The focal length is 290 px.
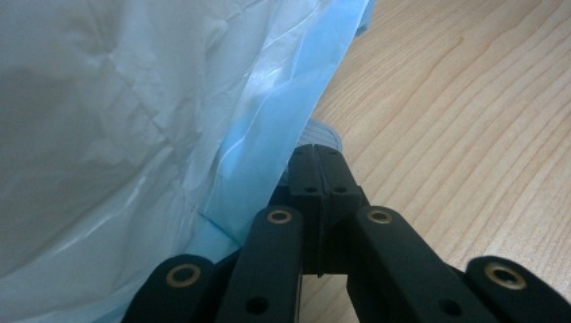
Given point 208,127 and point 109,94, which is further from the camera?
point 208,127

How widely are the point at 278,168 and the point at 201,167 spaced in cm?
1.8

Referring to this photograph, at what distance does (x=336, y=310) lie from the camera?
0.100 metres

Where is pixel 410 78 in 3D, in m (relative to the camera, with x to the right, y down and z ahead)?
(0.072, -0.048, 0.168)

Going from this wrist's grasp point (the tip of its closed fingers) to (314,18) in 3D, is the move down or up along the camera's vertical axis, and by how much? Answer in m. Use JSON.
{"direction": "up", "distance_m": 0.046}

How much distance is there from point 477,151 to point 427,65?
2.56 inches

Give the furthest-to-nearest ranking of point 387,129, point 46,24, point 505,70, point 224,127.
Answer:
point 505,70
point 387,129
point 224,127
point 46,24

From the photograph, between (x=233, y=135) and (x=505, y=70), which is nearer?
(x=233, y=135)

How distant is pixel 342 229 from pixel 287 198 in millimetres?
16

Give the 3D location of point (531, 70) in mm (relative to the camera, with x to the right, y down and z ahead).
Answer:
(144, -54, 170)

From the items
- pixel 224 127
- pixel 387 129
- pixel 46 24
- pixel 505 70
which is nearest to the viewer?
pixel 46 24

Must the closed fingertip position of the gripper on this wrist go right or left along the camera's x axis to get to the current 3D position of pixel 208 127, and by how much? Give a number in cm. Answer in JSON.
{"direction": "left", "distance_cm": 2.7}

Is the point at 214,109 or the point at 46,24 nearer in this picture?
the point at 46,24

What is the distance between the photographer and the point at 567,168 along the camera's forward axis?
0.131 m

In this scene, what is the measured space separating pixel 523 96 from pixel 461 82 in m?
0.032

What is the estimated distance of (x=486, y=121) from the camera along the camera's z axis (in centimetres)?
14.8

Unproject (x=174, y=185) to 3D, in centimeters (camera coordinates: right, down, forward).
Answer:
(-2.3, 0.5, 6.1)

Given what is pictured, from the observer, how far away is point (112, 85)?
3.6cm

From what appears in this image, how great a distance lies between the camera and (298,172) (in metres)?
0.081

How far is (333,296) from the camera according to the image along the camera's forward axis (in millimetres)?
102

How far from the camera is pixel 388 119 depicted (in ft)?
0.492

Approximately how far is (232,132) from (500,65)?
0.587ft

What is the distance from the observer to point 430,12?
0.686 feet

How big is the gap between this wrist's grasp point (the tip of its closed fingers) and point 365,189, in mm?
30

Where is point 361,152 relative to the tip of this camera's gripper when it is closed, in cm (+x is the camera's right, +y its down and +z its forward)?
(2.6, -0.6, 2.6)

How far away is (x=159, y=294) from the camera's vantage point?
0.049 m
